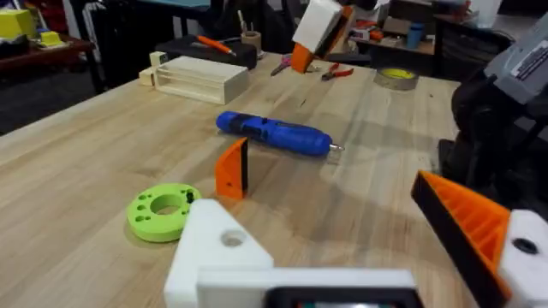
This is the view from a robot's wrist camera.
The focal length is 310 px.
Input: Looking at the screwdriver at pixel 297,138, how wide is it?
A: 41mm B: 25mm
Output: A
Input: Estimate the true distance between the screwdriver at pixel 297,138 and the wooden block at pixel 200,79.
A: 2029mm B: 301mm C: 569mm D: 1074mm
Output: B
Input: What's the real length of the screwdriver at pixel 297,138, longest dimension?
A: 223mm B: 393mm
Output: A
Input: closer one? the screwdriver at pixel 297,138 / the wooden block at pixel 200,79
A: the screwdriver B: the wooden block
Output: A
